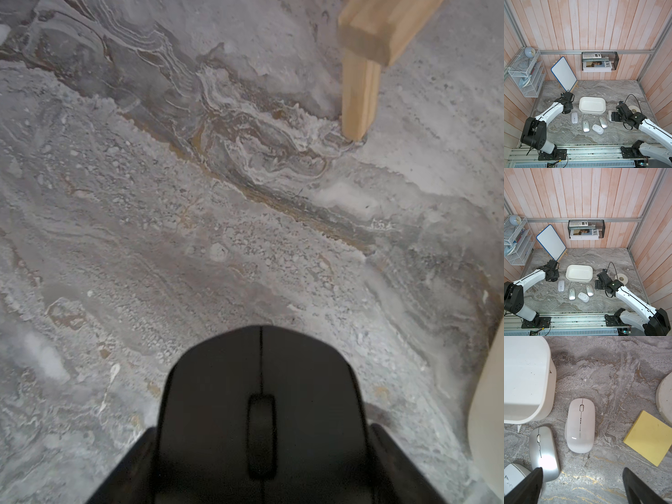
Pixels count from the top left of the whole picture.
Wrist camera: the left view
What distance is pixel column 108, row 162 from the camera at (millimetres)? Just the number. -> 181
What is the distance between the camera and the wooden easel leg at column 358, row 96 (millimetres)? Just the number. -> 150
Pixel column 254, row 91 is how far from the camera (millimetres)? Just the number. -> 181
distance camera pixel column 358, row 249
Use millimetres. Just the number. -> 175
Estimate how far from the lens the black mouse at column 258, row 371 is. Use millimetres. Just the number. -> 78
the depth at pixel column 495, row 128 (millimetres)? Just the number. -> 176
